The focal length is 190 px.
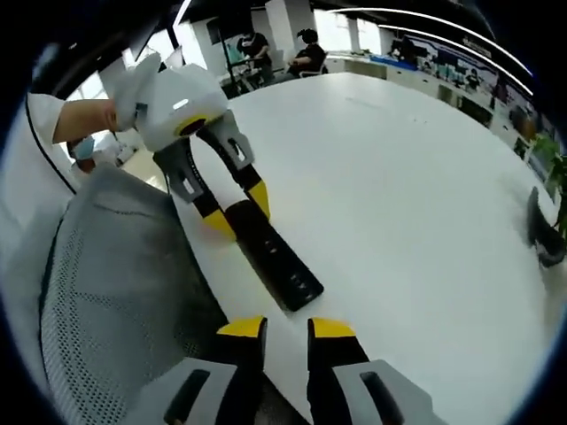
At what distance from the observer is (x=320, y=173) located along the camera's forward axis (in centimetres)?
26.4

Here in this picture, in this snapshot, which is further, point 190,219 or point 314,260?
point 190,219

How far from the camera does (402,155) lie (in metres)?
0.266

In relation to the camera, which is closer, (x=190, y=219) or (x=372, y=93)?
(x=190, y=219)

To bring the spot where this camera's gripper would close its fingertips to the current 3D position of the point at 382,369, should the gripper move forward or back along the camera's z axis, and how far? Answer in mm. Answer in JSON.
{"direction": "back", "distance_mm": 82}

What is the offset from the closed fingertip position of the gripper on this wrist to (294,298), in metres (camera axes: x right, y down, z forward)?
(-0.003, 0.006, 0.024)

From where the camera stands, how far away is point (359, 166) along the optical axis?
26.0 centimetres

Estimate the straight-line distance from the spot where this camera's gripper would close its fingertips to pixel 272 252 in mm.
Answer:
67

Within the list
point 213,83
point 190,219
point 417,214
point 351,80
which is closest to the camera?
point 213,83

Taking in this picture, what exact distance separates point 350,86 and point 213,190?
2.358 feet

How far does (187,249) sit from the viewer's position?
0.250 meters

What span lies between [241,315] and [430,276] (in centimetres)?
20.0

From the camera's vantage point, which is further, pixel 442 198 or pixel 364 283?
pixel 442 198

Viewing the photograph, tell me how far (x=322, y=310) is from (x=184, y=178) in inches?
7.21

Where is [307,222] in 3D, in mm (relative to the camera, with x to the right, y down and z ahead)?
(27, -5, 216)

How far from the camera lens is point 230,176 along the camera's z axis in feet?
0.966

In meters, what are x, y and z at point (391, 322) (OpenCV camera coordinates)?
(0.098, 0.088, 0.136)

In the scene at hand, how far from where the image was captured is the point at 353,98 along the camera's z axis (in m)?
0.464

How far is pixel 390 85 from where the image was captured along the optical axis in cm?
60.9

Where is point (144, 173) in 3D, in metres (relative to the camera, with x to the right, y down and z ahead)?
(-1.840, -0.715, 1.881)

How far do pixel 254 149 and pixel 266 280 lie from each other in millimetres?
258

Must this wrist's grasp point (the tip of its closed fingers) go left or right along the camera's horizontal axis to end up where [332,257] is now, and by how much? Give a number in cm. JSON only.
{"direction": "right", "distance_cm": 3.8}

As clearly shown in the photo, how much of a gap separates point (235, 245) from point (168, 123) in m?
0.153

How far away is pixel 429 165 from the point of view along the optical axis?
0.245m

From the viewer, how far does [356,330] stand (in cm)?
14.0

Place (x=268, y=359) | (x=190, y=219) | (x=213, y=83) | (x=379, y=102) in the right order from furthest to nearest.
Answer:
(x=379, y=102) > (x=190, y=219) > (x=268, y=359) > (x=213, y=83)

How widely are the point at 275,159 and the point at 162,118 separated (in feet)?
0.758
